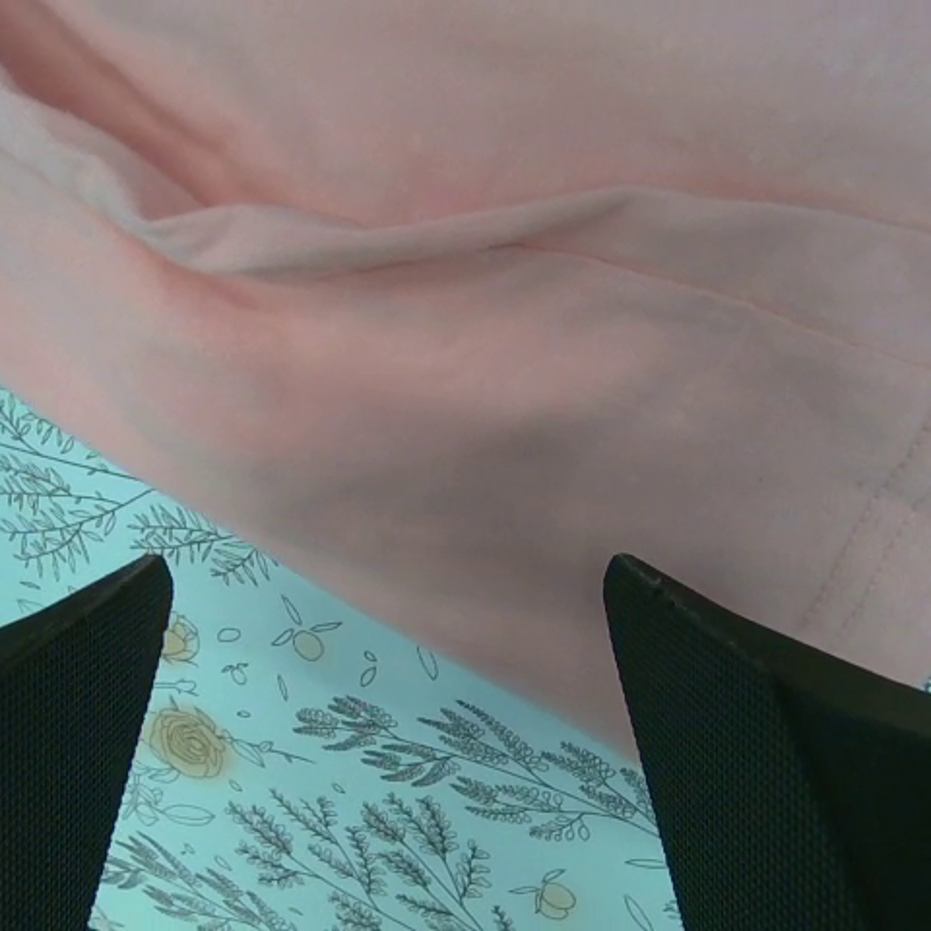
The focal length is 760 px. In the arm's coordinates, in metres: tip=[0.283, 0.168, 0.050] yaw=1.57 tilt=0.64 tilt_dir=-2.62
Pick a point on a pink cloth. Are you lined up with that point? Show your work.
Pink cloth: pixel (476, 299)
Where the gripper would land, going straight down: (439, 510)
Offset right in the picture ≈ 0.007 m
Offset up in the picture ≈ 0.049 m
Picture right, in the arm's axes = (cos(yaw), sin(yaw)) = (cos(1.57), sin(1.57)) = (0.001, 1.000)
Picture up, in the arm's axes = (-sin(yaw), cos(yaw)) = (-1.000, 0.001)
Move = offset right × picture right + offset up × picture up = 0.007 × (0.001, 1.000) + 0.049 × (-1.000, 0.001) = (-0.049, 0.007) m
New position = tip + move = (0.283, 0.168) + (-0.049, 0.007) = (0.234, 0.175) m
Distance to move = √((-0.049)² + 0.007²) = 0.049 m
Lined up (within 0.02 m)? 0.049 ≥ 0.02, so no
